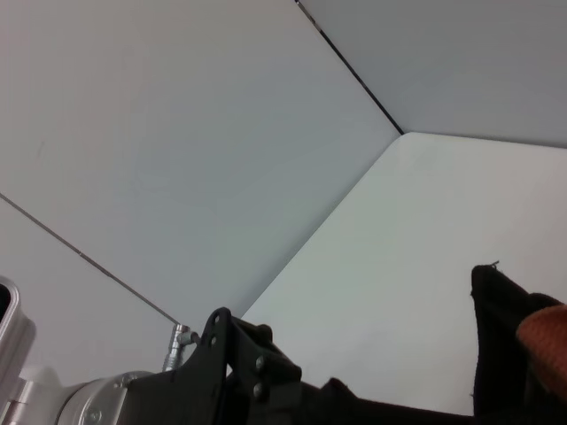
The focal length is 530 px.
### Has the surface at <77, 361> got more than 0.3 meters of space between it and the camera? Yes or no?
yes

